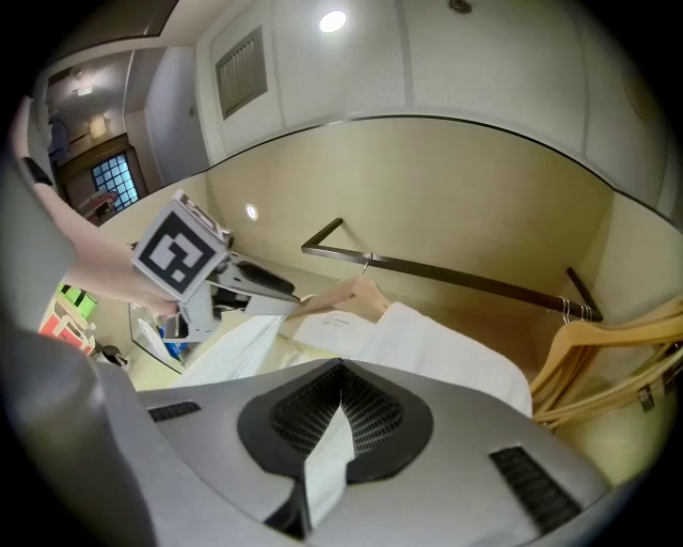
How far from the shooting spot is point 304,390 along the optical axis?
0.07m

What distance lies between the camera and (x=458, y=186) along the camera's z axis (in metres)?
0.32

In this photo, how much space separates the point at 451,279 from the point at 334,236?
1.388 feet

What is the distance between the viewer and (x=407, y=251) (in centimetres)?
49.3

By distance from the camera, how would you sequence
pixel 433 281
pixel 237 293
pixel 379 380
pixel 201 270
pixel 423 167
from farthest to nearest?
1. pixel 433 281
2. pixel 423 167
3. pixel 237 293
4. pixel 201 270
5. pixel 379 380

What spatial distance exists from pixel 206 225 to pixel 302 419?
15.7 centimetres

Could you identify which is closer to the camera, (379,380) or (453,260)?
(379,380)

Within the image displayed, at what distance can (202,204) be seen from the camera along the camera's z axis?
72.8 cm

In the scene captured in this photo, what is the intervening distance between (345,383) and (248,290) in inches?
5.12

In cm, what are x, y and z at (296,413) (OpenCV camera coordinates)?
(-2.3, 6.8, 6.4)

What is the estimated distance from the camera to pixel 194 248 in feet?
0.32

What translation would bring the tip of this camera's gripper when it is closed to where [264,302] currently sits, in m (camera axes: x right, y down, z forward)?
(-0.083, -0.022, 0.065)

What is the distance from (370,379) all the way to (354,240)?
51.1 cm

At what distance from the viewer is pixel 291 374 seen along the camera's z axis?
85 mm

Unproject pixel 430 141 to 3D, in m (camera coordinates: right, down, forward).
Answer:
(0.202, -0.309, 0.282)

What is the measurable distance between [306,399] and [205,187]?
3.867ft

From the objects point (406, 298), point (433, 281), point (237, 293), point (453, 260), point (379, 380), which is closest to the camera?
point (379, 380)

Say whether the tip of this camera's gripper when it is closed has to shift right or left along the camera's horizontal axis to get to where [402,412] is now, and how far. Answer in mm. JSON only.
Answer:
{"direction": "right", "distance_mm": 31}

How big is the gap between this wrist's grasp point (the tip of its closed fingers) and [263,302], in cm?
10.7

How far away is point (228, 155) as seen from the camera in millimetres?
727

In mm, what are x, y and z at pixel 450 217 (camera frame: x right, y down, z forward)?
(286, -154, 369)

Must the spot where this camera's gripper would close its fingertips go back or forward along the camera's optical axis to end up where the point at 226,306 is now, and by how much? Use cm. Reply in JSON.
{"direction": "forward", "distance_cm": 4.0}

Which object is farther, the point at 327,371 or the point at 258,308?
the point at 258,308

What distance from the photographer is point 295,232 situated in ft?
2.18

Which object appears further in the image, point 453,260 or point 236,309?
point 453,260

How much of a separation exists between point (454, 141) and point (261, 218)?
0.78 meters

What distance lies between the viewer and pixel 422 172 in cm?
33.7
